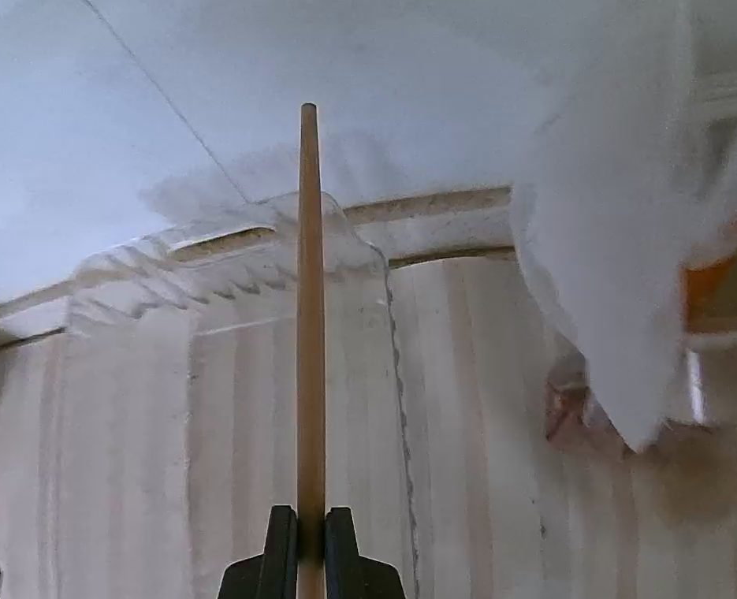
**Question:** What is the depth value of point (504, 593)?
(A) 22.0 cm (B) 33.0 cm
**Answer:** (A)

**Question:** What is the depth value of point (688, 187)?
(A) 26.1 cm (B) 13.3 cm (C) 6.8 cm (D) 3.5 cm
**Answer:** (B)

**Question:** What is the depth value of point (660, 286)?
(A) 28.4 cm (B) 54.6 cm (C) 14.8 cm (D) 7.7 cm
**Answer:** (C)

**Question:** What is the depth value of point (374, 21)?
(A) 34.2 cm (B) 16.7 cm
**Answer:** (B)

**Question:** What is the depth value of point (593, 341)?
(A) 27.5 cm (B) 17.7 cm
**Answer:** (B)

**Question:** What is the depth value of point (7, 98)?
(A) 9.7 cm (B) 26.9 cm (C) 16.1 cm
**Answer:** (C)

